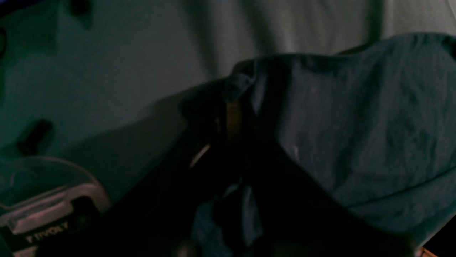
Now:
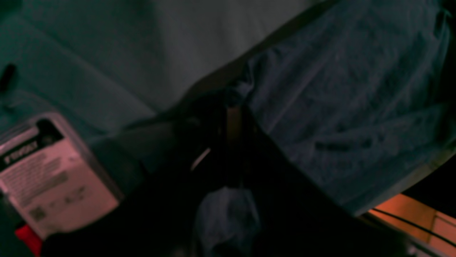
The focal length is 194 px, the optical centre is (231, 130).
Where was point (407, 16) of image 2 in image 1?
out of view
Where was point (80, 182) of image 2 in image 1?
out of view
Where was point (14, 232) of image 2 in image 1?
out of view
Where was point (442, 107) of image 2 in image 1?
out of view
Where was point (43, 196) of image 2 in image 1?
out of view
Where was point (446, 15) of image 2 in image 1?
out of view
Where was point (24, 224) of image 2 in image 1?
out of view
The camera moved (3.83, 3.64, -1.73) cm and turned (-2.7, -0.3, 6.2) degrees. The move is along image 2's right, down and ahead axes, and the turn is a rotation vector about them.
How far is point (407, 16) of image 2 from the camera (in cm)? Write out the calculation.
Same point in image 1: out of view, so can't triangulate
Depth ≈ 18.0 cm
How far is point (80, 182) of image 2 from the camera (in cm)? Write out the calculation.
Same point in image 1: out of view, so can't triangulate
Depth ≈ 11.5 cm
